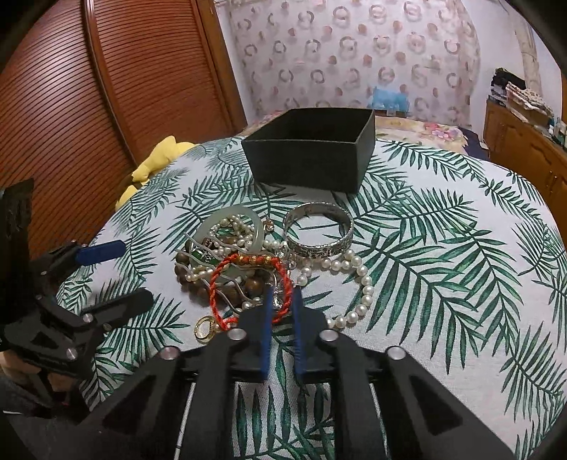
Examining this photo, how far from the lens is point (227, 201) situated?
24.8 cm

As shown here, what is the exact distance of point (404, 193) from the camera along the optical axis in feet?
0.638

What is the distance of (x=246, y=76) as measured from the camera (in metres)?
1.814

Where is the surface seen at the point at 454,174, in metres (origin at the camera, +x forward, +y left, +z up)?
(0.199, -0.211, 0.079)

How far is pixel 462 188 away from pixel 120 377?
0.392m

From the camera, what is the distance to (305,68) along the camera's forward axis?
5.146ft

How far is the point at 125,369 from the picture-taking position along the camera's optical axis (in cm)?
12.4

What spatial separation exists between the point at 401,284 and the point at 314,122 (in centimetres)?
25.2

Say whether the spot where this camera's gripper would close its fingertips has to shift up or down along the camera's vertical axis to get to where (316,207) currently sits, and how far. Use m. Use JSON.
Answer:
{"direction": "up", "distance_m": 0.065}

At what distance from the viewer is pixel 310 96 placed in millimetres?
1772

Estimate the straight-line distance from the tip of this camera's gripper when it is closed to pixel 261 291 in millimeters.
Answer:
27

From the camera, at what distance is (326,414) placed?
91 millimetres

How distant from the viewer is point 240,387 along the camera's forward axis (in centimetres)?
11.1

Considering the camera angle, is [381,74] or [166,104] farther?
[381,74]

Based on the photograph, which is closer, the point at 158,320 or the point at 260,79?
the point at 158,320

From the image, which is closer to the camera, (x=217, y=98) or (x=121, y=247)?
(x=121, y=247)

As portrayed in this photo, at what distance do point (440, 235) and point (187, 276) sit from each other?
0.681 feet

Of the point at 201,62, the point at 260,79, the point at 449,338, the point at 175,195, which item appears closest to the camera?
the point at 449,338

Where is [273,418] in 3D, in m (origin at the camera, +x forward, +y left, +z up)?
(0.094, 0.005, -0.104)

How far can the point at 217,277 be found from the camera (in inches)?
5.83

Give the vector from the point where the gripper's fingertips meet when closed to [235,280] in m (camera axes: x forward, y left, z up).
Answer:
(0.020, 0.034, 0.007)

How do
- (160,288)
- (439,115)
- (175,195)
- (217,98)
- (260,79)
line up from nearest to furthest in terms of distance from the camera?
(160,288)
(175,195)
(217,98)
(439,115)
(260,79)

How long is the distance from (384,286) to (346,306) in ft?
0.100

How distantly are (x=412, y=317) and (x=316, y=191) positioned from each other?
155 mm

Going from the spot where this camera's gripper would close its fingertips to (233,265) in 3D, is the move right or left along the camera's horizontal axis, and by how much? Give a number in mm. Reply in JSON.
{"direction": "left", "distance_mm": 35}

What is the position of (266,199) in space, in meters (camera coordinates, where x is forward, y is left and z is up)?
(0.234, 0.017, 0.043)

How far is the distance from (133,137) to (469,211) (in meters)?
1.106
